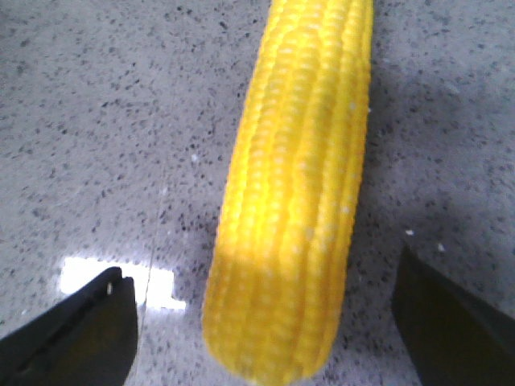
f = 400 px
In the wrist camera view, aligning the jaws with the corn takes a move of 1cm to the right and 2cm up.
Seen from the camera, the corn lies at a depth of 13cm.
